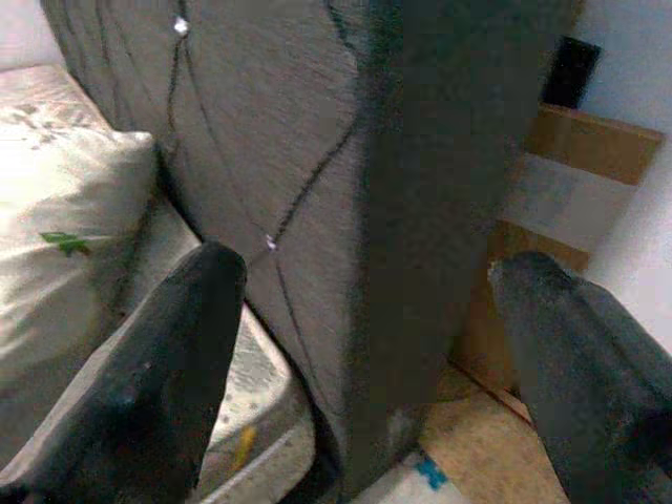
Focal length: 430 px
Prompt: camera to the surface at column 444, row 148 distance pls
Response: 31.1 centimeters or so.

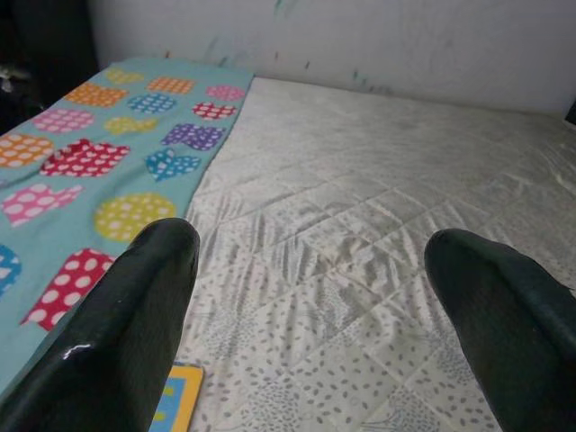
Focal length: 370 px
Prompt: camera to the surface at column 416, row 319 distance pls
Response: 52.5 centimeters or so.

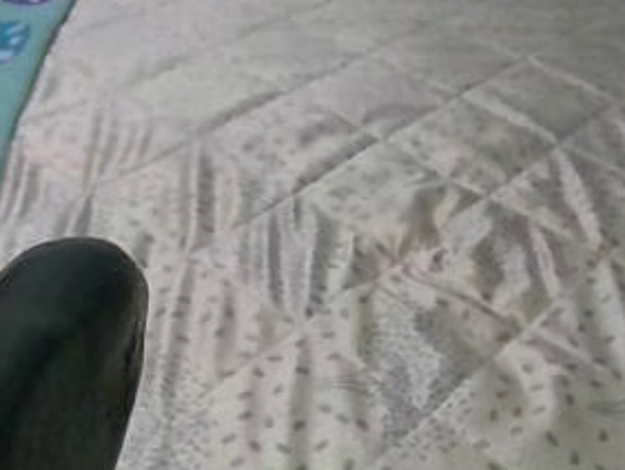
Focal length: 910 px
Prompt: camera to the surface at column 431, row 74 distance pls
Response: 77.8 centimeters or so.

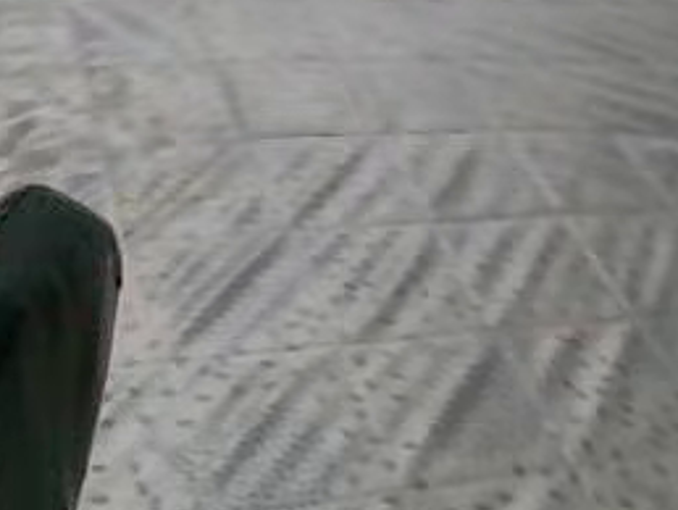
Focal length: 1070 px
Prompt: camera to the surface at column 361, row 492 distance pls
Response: 54.1 centimeters or so.

